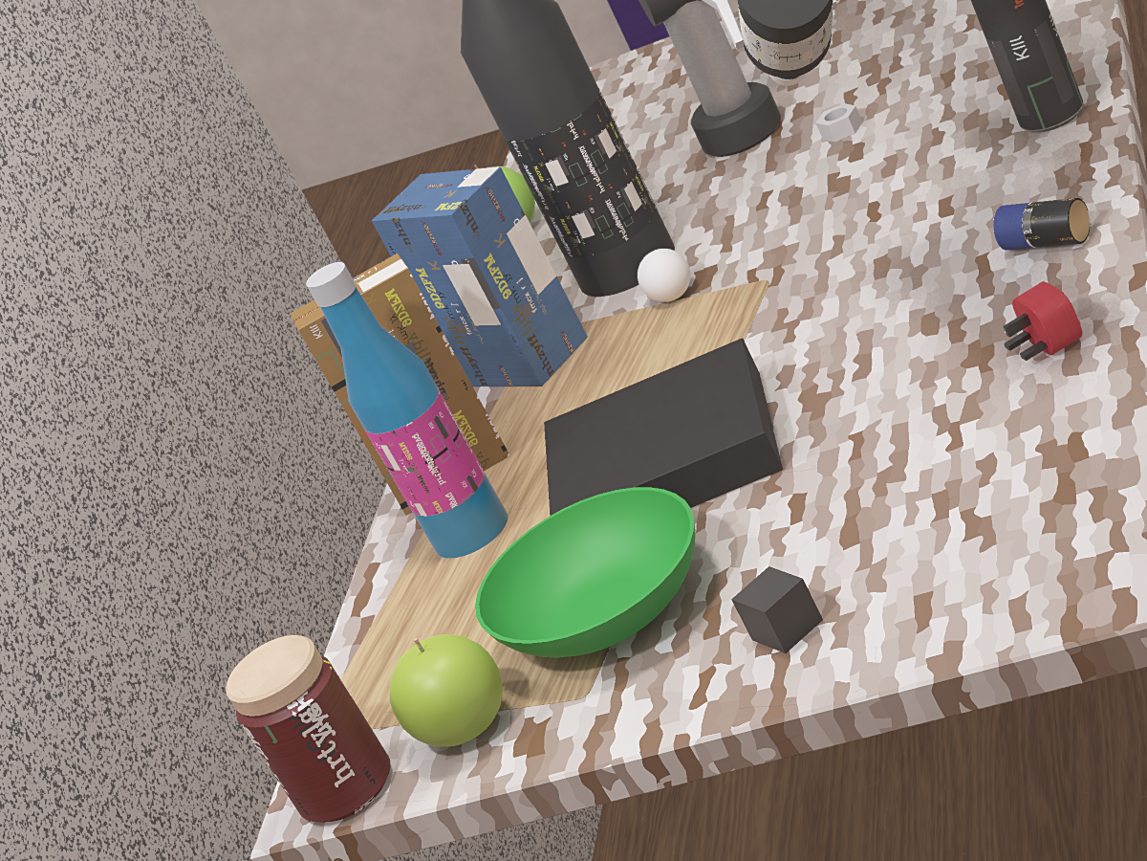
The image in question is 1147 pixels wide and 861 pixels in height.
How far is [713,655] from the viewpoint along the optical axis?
1.46m

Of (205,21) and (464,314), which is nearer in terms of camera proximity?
(464,314)

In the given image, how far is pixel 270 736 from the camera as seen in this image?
1.45 metres

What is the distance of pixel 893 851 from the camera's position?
8.412 feet

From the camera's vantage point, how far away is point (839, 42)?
2188 millimetres

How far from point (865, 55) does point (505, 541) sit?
2.269 feet

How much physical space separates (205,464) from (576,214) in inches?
19.66

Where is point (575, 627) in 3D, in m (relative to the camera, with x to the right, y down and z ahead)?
(0.002, 0.130, 1.544)

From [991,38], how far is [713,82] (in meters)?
0.31

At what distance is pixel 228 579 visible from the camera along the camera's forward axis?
85.85 inches

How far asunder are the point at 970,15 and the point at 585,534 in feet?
2.49

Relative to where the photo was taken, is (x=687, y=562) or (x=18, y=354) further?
(x=18, y=354)

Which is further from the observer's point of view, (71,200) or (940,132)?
(71,200)

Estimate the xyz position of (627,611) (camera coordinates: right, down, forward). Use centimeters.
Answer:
(3.4, 11.3, 146.2)

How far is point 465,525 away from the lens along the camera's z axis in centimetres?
168.4

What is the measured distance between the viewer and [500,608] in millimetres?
1560

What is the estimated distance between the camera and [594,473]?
5.387 feet
